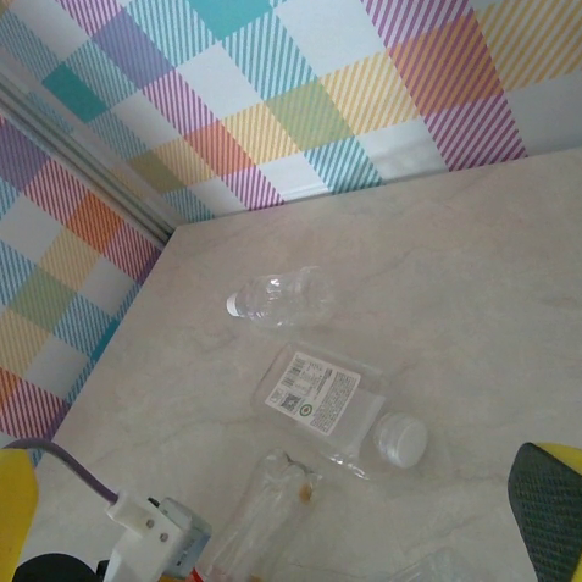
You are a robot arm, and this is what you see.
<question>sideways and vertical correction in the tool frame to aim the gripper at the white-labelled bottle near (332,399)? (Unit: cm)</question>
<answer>right 5.5 centimetres; down 19.4 centimetres</answer>
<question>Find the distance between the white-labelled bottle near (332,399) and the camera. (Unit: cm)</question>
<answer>41.3 centimetres</answer>
